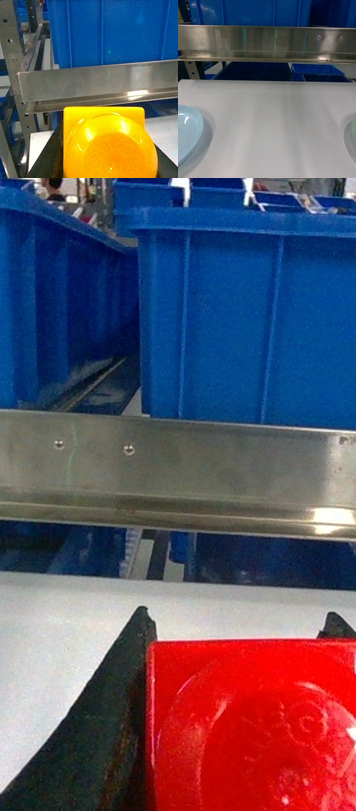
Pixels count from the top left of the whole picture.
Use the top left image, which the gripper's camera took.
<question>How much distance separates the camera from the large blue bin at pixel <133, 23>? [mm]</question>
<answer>397 mm</answer>
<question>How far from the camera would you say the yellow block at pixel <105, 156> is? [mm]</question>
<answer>62 mm</answer>
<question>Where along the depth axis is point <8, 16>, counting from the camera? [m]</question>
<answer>0.447 m</answer>
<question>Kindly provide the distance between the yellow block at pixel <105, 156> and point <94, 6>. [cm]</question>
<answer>35.2 cm</answer>
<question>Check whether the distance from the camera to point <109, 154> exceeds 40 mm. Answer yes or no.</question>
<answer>yes</answer>
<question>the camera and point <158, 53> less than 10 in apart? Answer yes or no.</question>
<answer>no</answer>
